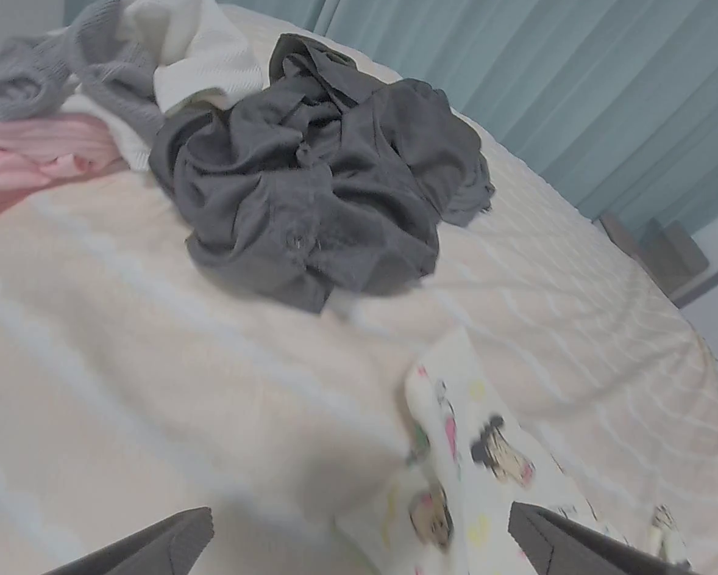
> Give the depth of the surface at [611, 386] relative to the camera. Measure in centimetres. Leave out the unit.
33.9
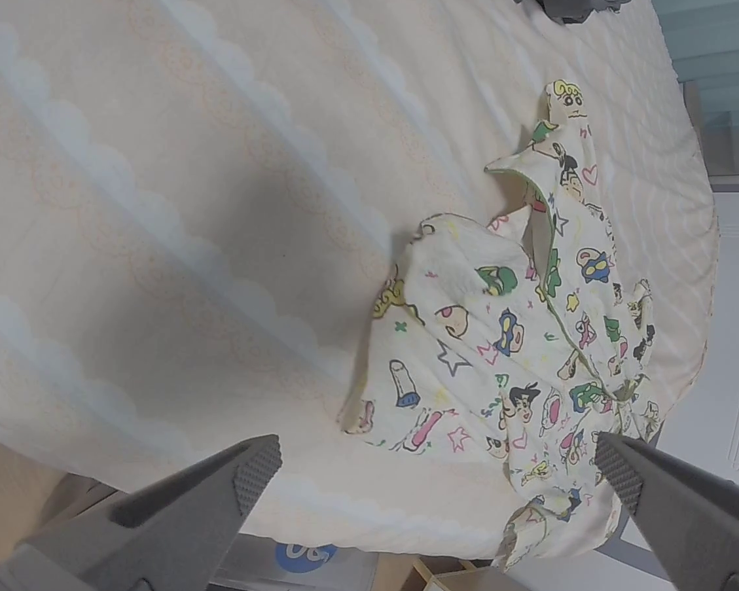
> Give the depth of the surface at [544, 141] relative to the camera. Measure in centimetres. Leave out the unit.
25.6
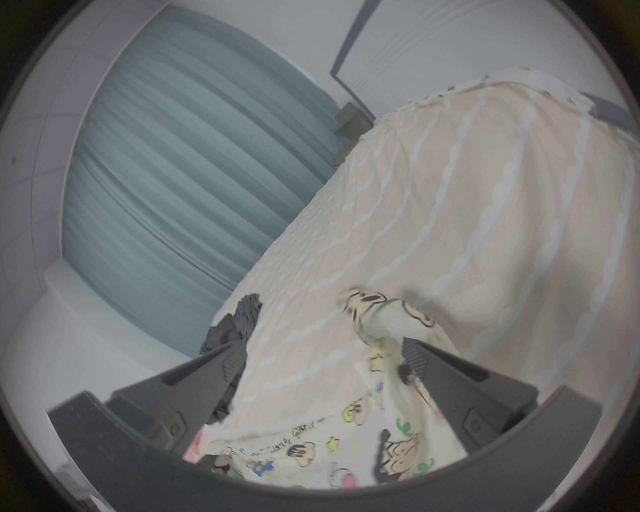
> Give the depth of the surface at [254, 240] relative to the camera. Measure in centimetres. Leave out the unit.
137.4
